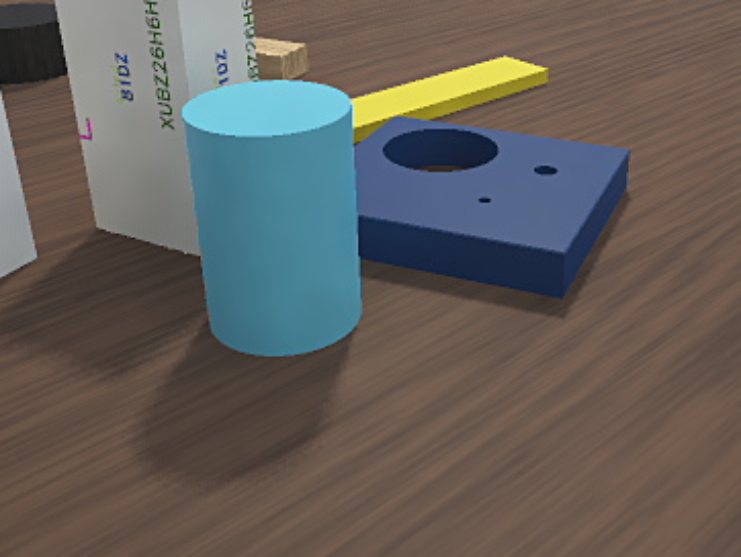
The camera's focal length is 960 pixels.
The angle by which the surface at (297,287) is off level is 90°.
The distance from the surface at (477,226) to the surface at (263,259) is 7.4 cm.
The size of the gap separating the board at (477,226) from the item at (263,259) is 1.6 cm.
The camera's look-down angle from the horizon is 30°.
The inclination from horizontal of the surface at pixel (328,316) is 90°.
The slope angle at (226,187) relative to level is 90°.
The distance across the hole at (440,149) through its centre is 4.2 cm.
